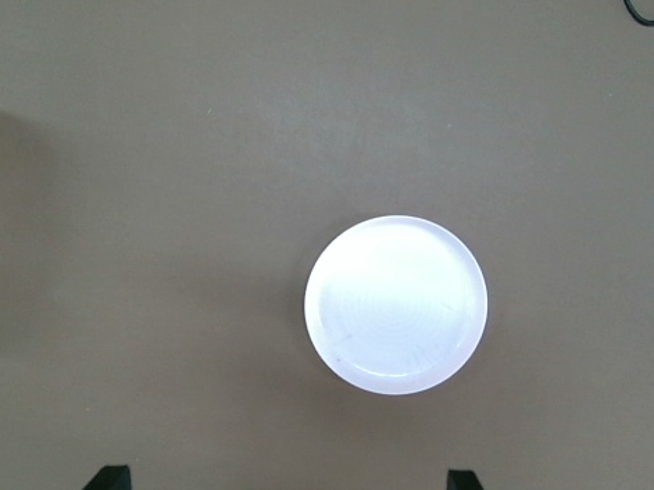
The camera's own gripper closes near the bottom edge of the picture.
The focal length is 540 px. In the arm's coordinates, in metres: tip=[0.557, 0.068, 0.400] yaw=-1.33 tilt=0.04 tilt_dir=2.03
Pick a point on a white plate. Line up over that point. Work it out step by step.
White plate: at (396, 294)
Spot straight below the gripper: (331, 296)
Error right in the image ≈ 0.067 m
Error up in the image ≈ 0.000 m
Image right, in the arm's axes = (cos(yaw), sin(yaw)) = (cos(-1.33), sin(-1.33)) = (0.238, -0.971)
Image up, in the arm's axes = (-sin(yaw), cos(yaw)) = (0.971, 0.238)
Move = error right * image right + error up * image up = 0.067 * (0.238, -0.971) + 0.000 * (0.971, 0.238) = (0.016, -0.065) m
New position = tip + move = (0.557, 0.068) + (0.016, -0.065) = (0.573, 0.003) m
Distance to move = sqrt(0.016^2 + (-0.065)^2) = 0.067 m
Already lined up (within 0.02 m)? 0.067 >= 0.02, so no
